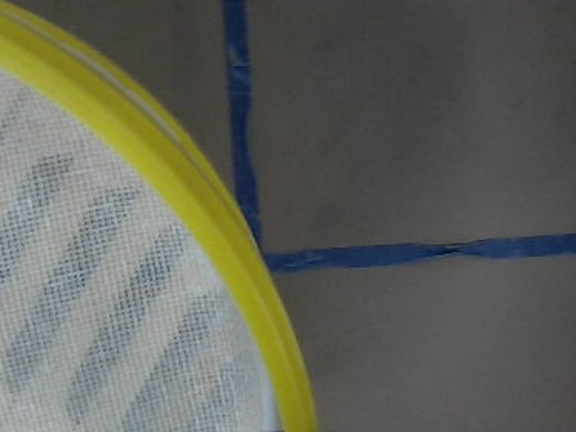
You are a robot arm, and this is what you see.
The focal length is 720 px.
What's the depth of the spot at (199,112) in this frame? 12.2 in from the camera.
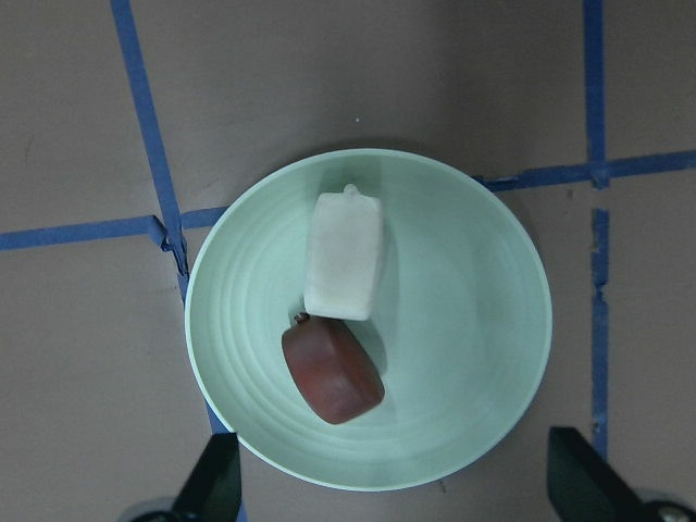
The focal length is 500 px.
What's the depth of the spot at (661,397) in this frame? 12.3 in from the camera.
